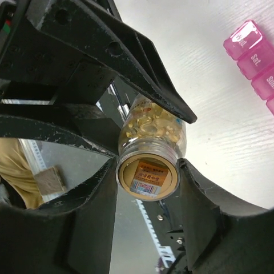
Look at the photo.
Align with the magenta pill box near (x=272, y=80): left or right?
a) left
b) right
b
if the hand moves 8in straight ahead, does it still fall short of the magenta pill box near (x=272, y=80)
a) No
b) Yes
a
